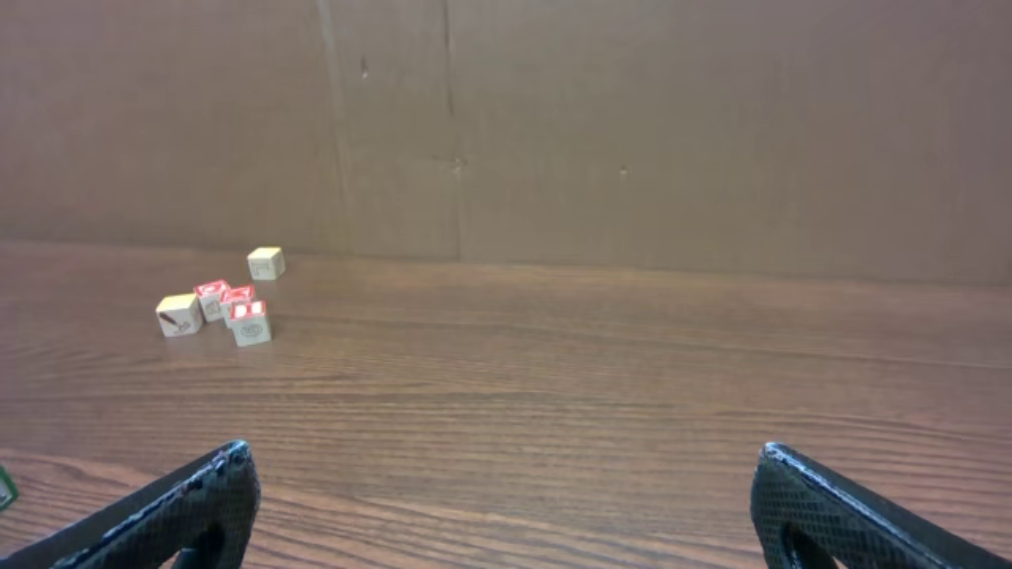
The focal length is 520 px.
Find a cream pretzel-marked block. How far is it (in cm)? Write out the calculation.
Pixel: (250, 324)
Edge pixels: (247, 303), (253, 344)
Size in the image = √((253 - 247)² + (344 - 303)²) = 41 px
True size ≈ 3.9 cm
Depth = focal length × true size / size in the image = 520 × 3.9 / 41 = 49.5 cm
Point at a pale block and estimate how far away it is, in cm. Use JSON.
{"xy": [241, 294], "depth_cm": 51.3}
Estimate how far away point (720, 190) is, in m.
0.562
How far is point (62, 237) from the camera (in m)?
0.776
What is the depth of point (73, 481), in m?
0.337
